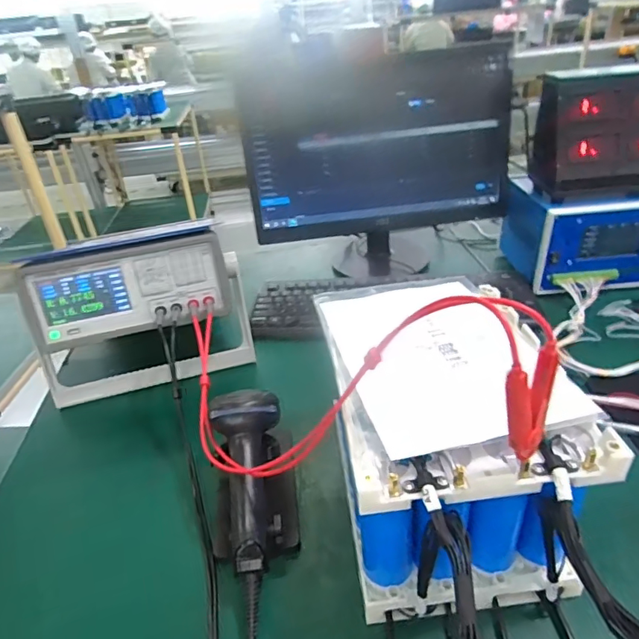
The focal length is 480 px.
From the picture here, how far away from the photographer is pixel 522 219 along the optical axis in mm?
781

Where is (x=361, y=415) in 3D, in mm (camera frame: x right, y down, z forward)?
(30, 68, 343)

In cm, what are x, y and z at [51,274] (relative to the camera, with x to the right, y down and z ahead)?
(-30.8, -5.2, 55.3)

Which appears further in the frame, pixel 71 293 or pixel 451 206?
pixel 451 206

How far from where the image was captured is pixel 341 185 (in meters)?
0.82

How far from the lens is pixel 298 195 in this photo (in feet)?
2.69

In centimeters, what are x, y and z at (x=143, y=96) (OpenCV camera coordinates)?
(-86.4, -109.8, 236.8)

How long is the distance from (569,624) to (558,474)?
15.3cm

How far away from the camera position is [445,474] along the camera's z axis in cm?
31.7

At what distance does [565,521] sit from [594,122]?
1.908ft

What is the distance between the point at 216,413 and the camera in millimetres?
444

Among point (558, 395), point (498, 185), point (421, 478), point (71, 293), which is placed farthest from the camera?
point (498, 185)

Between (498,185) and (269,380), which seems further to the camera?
(498,185)

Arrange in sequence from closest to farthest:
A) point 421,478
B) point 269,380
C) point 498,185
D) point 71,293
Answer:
point 421,478 → point 71,293 → point 269,380 → point 498,185

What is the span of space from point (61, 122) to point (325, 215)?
2.10 metres

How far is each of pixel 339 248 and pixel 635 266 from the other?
1.672 ft

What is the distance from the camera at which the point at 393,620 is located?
0.38 metres

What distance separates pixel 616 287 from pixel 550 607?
536 millimetres

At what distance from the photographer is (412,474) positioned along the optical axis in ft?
1.04

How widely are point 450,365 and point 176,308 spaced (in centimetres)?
34.8

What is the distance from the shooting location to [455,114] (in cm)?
82.1

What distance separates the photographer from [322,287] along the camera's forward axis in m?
0.80

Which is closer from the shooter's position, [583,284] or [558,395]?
[558,395]
